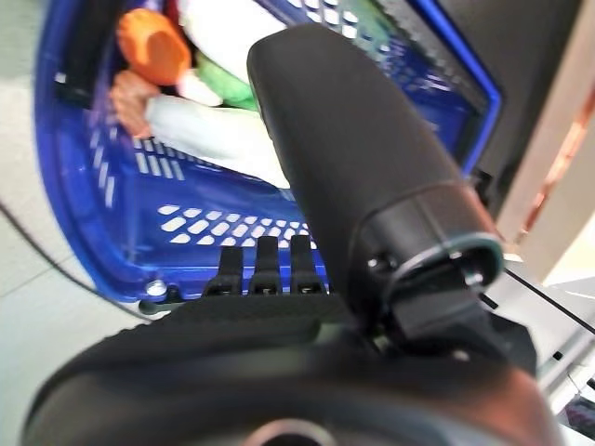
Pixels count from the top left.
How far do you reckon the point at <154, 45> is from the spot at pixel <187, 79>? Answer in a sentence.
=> The distance from the point at <154, 45> to the spot at pixel <187, 79> is 5 cm.
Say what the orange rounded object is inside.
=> The orange rounded object is inside a blue plastic basket.
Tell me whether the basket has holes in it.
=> Yes, the basket has rows of holes in it.
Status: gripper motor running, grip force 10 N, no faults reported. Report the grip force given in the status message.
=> 10 N
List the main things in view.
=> Black gripper, blue basket, orange, white and green objects, cable
